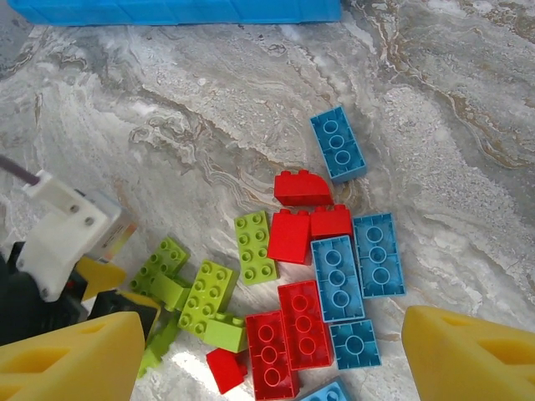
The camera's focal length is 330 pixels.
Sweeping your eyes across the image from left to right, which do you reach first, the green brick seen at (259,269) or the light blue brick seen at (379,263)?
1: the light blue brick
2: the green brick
2
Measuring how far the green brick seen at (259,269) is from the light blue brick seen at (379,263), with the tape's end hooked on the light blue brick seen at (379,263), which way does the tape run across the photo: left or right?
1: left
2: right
1
